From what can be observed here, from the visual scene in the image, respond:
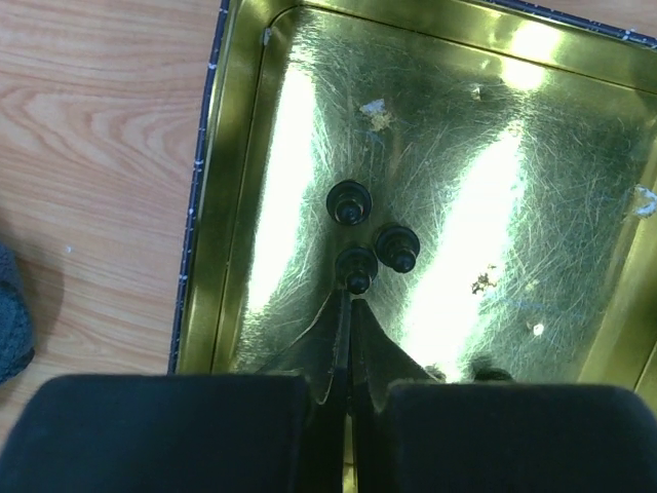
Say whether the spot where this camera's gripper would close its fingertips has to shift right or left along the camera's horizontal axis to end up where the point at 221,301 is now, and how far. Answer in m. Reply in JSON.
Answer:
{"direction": "left", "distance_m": 0.047}

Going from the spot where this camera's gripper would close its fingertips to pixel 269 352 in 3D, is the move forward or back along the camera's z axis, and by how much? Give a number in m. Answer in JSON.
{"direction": "forward", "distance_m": 0.026}

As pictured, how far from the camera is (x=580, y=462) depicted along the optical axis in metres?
0.029

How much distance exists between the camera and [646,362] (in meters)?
0.167

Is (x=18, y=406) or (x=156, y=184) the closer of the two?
(x=156, y=184)

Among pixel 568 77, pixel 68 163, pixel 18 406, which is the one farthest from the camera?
pixel 18 406

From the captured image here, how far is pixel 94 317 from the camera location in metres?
0.179

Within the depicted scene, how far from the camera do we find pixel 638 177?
0.492ft

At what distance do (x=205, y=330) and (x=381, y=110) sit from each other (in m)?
0.095

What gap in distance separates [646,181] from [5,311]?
0.760ft

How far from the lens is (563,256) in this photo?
0.521 ft

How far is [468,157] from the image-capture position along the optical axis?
15.2 centimetres

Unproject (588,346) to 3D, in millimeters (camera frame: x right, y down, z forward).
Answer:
(102, 39, 167)

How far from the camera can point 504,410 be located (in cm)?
3.2

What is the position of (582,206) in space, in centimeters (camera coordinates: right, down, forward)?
(9.1, -1.4, 15.4)

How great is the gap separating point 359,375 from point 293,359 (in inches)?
0.59

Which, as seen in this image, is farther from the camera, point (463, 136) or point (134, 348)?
point (134, 348)

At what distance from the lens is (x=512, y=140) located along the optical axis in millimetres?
149

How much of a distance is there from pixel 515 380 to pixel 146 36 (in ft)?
0.609

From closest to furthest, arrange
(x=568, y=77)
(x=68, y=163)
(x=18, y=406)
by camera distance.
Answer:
1. (x=568, y=77)
2. (x=68, y=163)
3. (x=18, y=406)

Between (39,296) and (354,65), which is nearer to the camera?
(354,65)

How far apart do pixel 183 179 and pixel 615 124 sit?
153 millimetres

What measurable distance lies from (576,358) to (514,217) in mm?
64

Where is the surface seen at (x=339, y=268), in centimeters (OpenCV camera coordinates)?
(0.4, 0.8, 16.2)

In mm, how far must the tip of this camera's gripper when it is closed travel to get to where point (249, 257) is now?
42

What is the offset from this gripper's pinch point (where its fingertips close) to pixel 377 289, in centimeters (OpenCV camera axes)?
(1.1, -0.4, 1.7)

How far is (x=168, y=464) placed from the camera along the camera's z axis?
0.031 meters
